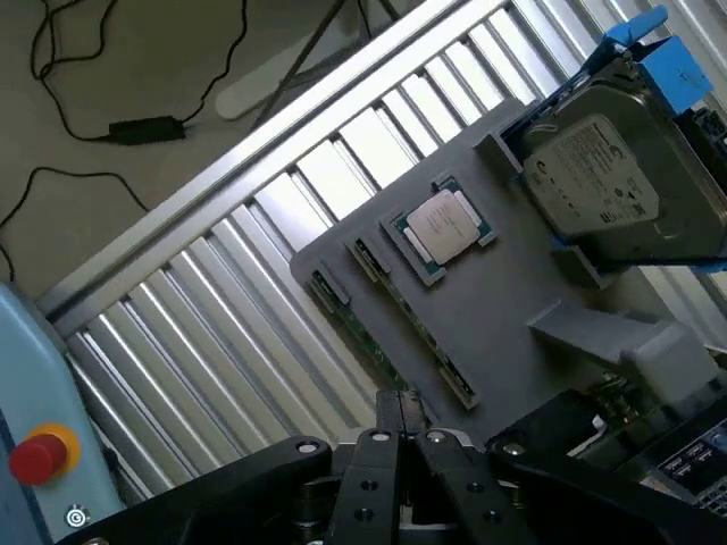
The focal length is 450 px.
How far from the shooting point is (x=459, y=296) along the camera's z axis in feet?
1.080

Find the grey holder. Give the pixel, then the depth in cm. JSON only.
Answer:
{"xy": [512, 295], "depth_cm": 32.9}

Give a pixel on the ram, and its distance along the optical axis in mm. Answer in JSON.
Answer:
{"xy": [415, 325], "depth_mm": 319}

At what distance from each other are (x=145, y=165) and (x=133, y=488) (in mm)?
1079

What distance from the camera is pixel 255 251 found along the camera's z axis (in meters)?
0.337

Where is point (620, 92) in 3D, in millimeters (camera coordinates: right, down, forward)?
(108, -78, 185)

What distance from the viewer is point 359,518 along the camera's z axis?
76 mm

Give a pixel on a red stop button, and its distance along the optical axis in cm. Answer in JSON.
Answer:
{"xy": [40, 455], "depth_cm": 27.7}

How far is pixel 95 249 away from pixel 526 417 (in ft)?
4.193

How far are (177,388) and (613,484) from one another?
0.322 metres

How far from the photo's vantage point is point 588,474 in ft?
0.297

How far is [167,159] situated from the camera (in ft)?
3.995

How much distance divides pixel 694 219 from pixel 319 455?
194 mm

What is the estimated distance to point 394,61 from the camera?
0.331m

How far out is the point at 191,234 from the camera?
337mm

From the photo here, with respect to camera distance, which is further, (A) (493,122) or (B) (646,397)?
(A) (493,122)

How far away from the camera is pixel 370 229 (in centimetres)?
32.8

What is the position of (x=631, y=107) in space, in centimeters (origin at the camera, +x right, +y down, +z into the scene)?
(11.2, -7.1, 18.5)

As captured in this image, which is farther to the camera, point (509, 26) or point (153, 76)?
point (153, 76)

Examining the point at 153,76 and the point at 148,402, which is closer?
the point at 148,402
